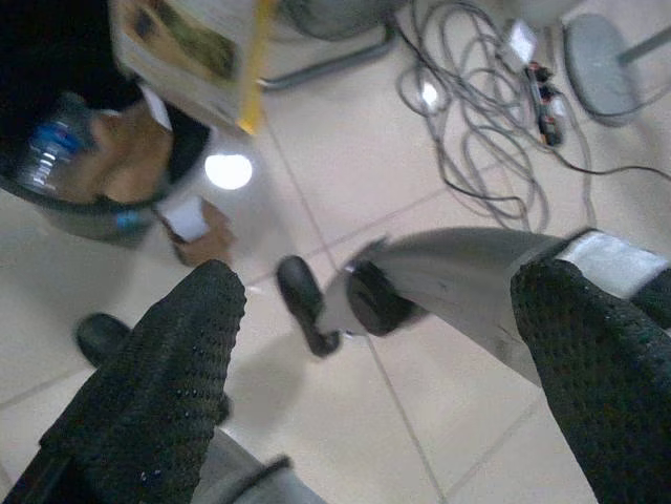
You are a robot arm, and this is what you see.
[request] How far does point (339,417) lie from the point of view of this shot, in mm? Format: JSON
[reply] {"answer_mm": 748}
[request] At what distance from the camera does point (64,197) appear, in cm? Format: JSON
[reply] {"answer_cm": 51.1}
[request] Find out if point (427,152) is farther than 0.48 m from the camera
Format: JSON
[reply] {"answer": true}
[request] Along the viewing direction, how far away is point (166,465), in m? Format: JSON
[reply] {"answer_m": 0.063}
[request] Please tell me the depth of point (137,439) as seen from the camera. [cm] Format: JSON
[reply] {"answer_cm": 5.8}
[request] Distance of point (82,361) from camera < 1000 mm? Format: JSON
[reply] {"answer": true}
